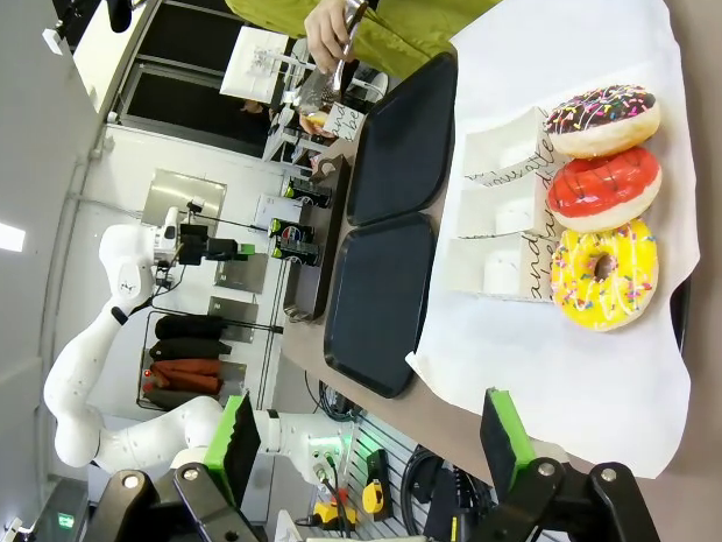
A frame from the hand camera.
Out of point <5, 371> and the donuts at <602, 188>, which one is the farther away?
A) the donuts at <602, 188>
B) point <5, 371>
B
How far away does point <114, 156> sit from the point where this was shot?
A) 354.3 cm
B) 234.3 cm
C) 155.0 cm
A
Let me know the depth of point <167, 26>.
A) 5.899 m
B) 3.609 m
B
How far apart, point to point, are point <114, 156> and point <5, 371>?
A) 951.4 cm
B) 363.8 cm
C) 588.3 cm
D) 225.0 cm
D
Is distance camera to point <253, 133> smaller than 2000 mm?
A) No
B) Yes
A
